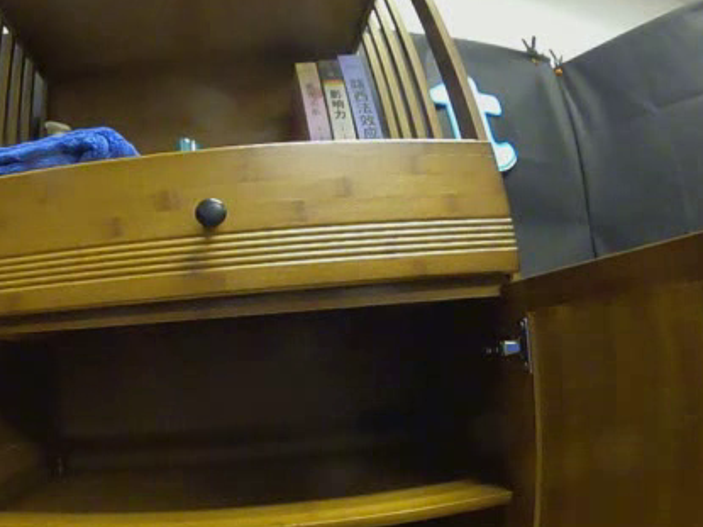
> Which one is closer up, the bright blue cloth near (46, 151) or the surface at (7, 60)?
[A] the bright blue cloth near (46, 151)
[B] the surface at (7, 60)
A
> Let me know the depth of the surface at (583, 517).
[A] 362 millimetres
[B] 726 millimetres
A
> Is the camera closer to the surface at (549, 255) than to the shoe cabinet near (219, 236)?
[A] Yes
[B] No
B
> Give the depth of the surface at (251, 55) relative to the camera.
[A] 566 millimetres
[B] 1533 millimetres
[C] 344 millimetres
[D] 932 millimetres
D
